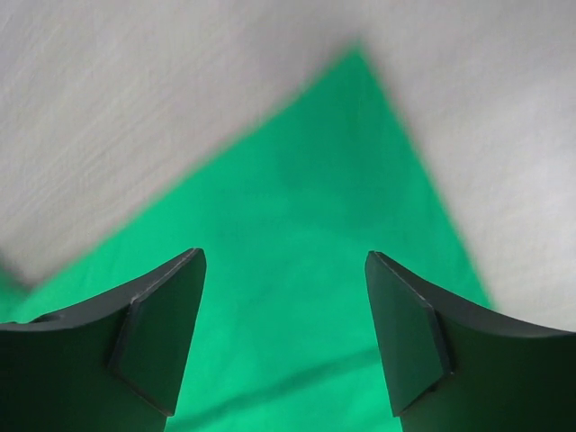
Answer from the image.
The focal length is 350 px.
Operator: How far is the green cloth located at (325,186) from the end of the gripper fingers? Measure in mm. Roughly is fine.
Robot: Roughly 87 mm
